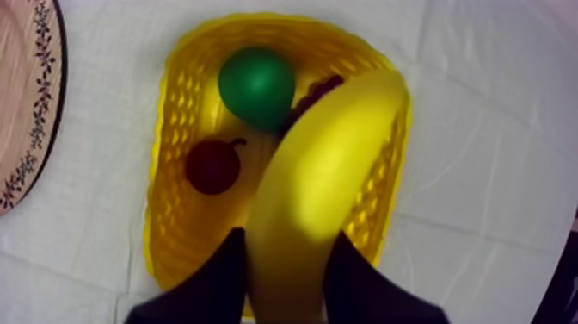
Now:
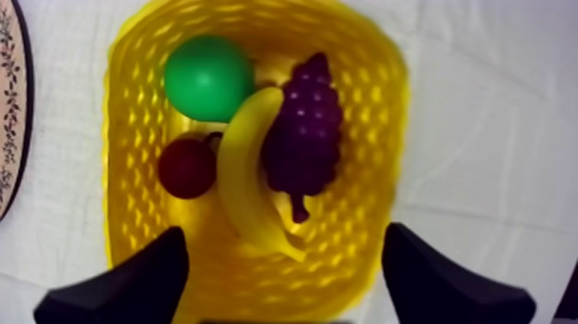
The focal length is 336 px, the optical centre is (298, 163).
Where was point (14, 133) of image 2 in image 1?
[43, 120]
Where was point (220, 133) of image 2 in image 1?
[243, 141]
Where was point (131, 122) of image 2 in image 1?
[172, 122]
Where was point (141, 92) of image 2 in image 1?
[182, 96]
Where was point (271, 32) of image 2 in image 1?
[296, 54]
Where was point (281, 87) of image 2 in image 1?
[297, 102]
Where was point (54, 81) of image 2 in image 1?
[88, 76]
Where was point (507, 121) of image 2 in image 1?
[491, 145]
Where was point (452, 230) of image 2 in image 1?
[437, 240]
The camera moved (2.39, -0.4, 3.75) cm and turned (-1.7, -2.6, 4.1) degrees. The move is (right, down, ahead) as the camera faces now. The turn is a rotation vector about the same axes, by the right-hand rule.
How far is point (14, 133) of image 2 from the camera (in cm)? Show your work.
Match in image 1: (43, 120)
Lens distortion: too large to triangulate
Depth ~ 21.9 cm
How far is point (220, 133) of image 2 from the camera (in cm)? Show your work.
Match in image 1: (243, 141)
Lens distortion: small
Corrected for the turn = (243, 141) rotated by (1.7, 2.6, -4.1) degrees = (257, 135)
Parallax in x = 257 - 220 = 37 px
Pixels from centre = 257 - 298 = -41 px
Depth = (focal length * move right - pixels from centre * move ahead) / parallax = (336 * 2.39 - (-41) * 3.75) / 37 = (803.04 - (-153.75)) / 37 = 956.79 / 37 = 25.9 cm
